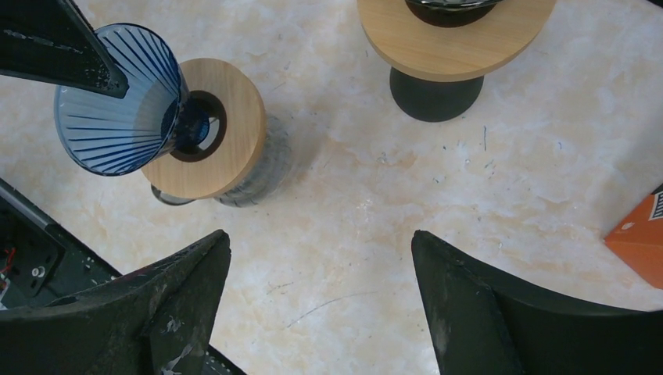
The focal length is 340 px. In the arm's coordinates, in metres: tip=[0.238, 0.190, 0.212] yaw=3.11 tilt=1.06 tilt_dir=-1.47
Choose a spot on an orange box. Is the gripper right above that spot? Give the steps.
Orange box: at (637, 234)
Going straight down, the gripper lands at: (369, 244)
Error right in the picture ≈ 0.212 m
Error up in the picture ≈ 0.007 m
Picture right, in the arm's axes = (cos(yaw), sin(yaw)) = (cos(3.11), sin(3.11)) = (-1.000, 0.032)
Picture up, in the arm's axes = (-sin(yaw), cos(yaw)) = (-0.032, -1.000)
Move = error right × picture right + error up × picture up = 0.212 × (-1.000, 0.032) + 0.007 × (-0.032, -1.000) = (-0.212, 0.000) m
Goal = tip + move = (0.238, 0.190) + (-0.212, 0.000) = (0.026, 0.190) m
Length of the move = √((-0.212)² + 0.000²) = 0.212 m
Lined up (within 0.02 m)? 0.212 ≥ 0.02, so no
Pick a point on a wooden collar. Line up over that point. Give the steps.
Wooden collar: at (453, 39)
Going straight down, the gripper lands at: (369, 244)
Error right in the picture ≈ 0.068 m
Error up in the picture ≈ 0.119 m
Picture right, in the arm's axes = (cos(yaw), sin(yaw)) = (cos(3.11), sin(3.11)) = (-1.000, 0.032)
Picture up, in the arm's axes = (-sin(yaw), cos(yaw)) = (-0.032, -1.000)
Move = error right × picture right + error up × picture up = 0.068 × (-1.000, 0.032) + 0.119 × (-0.032, -1.000) = (-0.072, -0.117) m
Goal = tip + move = (0.238, 0.190) + (-0.072, -0.117) = (0.166, 0.073) m
Length of the move = √((-0.072)² + (-0.117)²) = 0.137 m
Lined up before the move (within 0.02 m)? 0.137 ≥ 0.02, so no
